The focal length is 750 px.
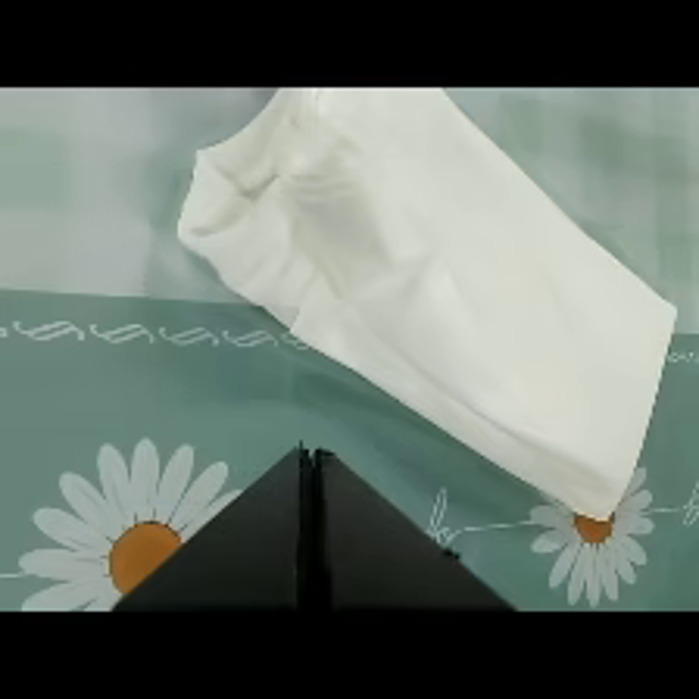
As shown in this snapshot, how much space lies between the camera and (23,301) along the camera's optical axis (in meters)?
0.348

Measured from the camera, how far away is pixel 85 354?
360 millimetres

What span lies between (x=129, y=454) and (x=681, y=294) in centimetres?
43.7

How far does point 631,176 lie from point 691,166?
72 millimetres

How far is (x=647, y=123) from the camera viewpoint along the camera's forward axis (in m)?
0.568

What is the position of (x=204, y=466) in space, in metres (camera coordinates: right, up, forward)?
(-0.062, -0.054, 0.384)

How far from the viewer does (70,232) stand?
0.359 meters

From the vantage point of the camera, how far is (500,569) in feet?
1.554

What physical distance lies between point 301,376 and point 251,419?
38mm

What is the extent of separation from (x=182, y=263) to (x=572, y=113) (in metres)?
0.313

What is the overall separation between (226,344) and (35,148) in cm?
13.2

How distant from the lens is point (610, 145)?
0.547 meters

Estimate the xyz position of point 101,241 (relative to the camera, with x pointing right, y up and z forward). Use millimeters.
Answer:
(-110, 59, 366)

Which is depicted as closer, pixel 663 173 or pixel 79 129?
pixel 79 129

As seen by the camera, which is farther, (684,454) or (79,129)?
(684,454)

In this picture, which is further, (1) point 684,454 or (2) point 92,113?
(1) point 684,454

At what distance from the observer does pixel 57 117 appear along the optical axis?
36.0 cm

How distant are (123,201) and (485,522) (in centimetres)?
28.7

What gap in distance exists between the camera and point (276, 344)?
1.340 ft

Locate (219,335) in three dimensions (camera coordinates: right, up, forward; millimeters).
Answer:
(-55, 14, 393)

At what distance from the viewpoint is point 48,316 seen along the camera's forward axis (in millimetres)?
353
